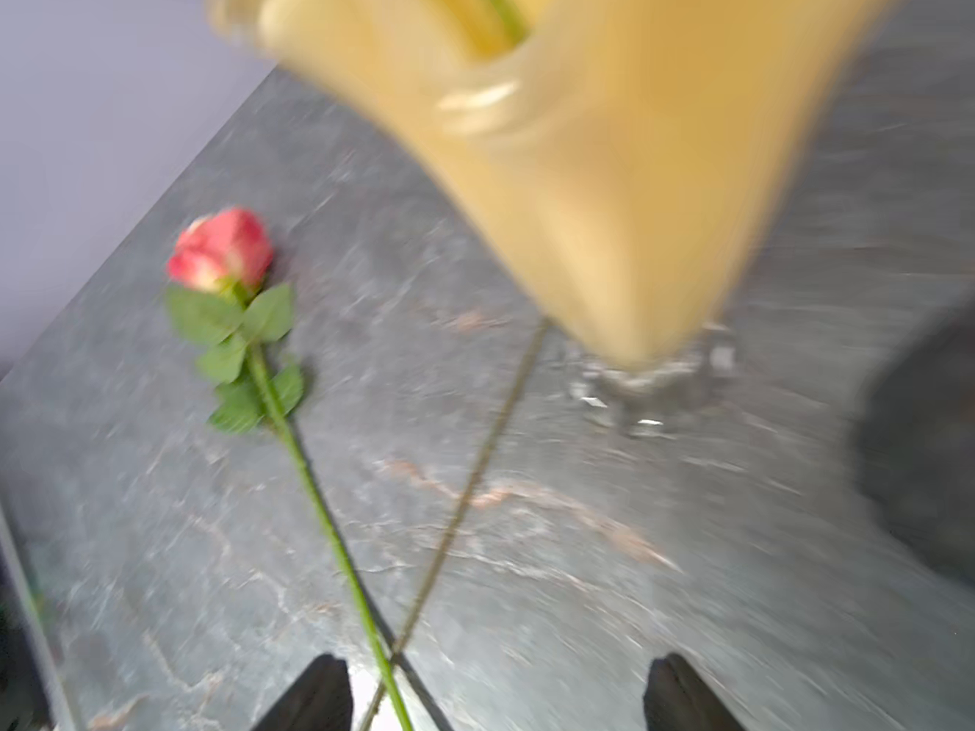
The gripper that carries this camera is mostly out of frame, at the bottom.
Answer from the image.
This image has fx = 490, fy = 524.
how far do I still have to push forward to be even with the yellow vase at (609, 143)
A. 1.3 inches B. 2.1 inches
A. 1.3 inches
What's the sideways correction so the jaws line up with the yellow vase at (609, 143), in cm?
1.9 centimeters to the right
